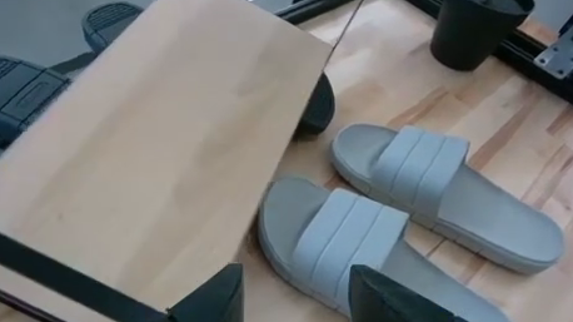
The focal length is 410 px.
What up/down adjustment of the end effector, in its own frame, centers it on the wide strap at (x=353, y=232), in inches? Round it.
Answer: 3in down.
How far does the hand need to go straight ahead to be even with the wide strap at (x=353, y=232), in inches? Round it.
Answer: 9in.
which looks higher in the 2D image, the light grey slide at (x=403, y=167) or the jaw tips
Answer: The light grey slide at (x=403, y=167).
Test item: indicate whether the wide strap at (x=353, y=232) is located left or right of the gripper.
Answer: Right.
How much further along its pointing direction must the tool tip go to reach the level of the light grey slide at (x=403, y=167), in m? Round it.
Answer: 0.30m.
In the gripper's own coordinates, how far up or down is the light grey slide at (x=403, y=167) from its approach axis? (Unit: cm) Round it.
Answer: 4cm down.
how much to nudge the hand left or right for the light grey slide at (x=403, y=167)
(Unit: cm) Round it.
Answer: 13cm right.
